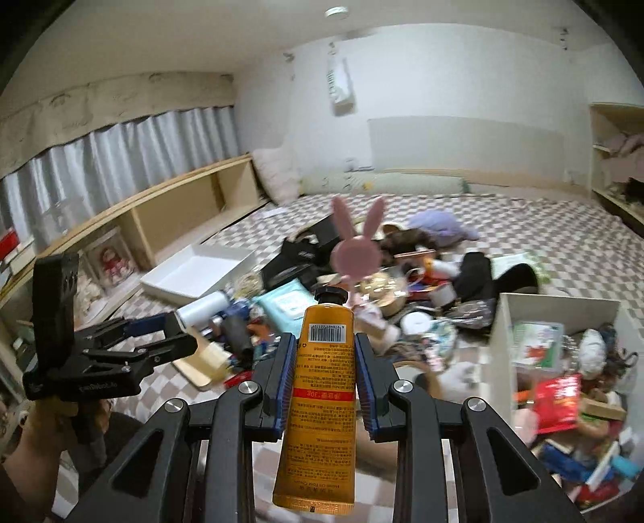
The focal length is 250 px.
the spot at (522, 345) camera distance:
24.9 cm
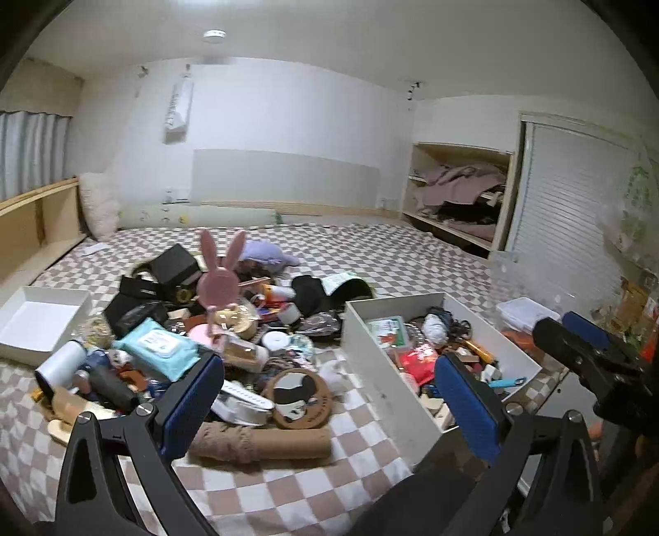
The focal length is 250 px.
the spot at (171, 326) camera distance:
43.0 cm
